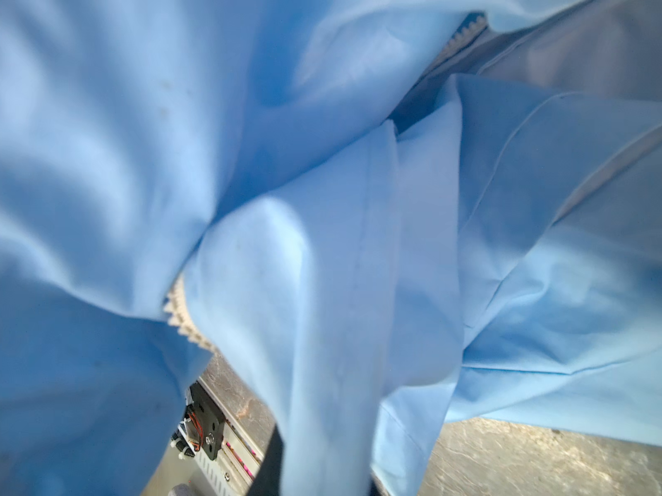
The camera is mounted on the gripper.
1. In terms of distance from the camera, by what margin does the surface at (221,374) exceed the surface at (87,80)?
33.3 cm
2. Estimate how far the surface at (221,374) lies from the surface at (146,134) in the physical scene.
39.2 cm
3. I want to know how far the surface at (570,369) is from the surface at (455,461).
10.1 cm
